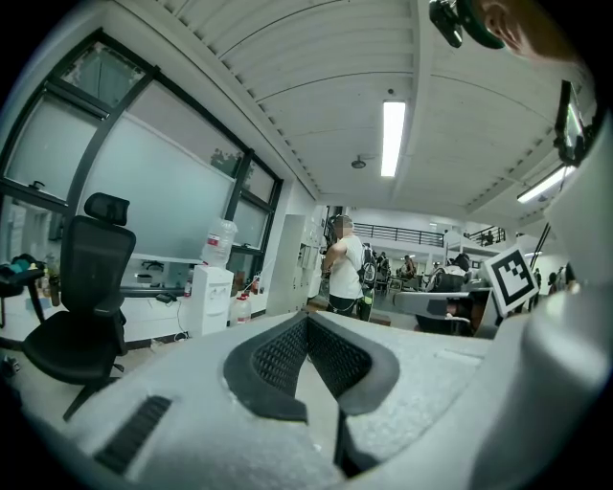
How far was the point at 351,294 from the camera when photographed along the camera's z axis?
134.7 centimetres

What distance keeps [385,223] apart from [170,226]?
8.60 meters

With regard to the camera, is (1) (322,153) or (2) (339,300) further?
(1) (322,153)

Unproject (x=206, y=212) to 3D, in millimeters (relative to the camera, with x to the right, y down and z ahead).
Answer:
(-1266, -356, 1618)

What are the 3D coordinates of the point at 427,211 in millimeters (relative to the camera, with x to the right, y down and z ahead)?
(2753, -676, 2685)

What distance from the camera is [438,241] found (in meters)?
6.11

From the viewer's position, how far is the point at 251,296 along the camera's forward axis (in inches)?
83.94

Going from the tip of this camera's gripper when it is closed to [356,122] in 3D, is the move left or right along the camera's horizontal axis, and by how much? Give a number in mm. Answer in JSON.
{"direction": "right", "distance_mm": 637}

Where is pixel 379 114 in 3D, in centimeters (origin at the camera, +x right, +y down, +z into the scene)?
(87.1, -149.8, 127.4)

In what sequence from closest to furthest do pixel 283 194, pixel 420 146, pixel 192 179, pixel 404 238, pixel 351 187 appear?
pixel 192 179
pixel 420 146
pixel 283 194
pixel 351 187
pixel 404 238

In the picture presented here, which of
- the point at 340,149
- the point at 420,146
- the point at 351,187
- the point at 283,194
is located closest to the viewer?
the point at 420,146

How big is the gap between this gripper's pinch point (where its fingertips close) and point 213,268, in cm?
143.4

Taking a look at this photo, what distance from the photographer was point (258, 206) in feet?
7.80

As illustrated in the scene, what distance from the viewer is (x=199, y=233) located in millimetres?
1579

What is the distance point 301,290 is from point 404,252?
6698 millimetres

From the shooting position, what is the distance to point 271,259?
8.362 feet

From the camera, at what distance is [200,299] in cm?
111.7

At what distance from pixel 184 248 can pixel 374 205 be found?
3707mm

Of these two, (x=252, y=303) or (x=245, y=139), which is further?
(x=252, y=303)

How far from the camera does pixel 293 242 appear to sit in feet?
8.09

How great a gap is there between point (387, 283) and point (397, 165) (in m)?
4.32

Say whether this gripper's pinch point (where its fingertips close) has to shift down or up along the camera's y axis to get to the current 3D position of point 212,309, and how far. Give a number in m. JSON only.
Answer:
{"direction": "down", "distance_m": 0.598}

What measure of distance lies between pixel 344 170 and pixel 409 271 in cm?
454.0

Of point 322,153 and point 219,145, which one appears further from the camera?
point 322,153

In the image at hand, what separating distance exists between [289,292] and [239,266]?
0.99m

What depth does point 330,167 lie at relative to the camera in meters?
2.63

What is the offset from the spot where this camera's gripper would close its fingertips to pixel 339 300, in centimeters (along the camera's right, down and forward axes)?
(32.6, 53.9, 125.6)
